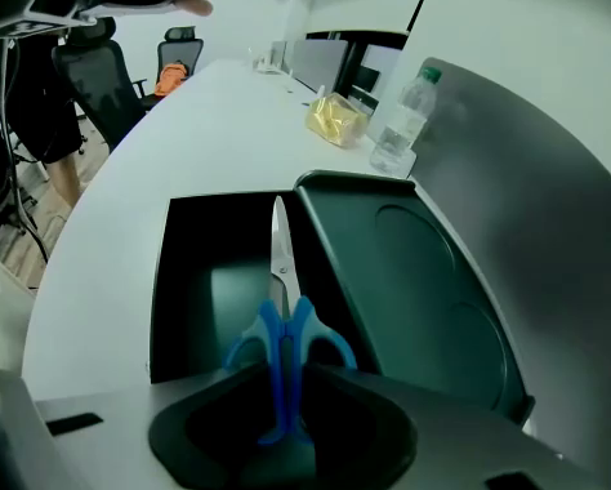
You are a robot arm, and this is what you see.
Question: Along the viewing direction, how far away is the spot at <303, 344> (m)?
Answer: About 0.090 m.

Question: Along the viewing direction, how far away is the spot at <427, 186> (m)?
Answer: About 0.372 m.

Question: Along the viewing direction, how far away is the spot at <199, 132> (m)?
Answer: About 0.336 m.

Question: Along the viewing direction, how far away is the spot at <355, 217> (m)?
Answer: About 0.154 m.

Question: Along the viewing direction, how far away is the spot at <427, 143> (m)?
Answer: About 0.356 m.

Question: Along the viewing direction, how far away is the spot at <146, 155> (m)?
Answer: About 0.257 m.

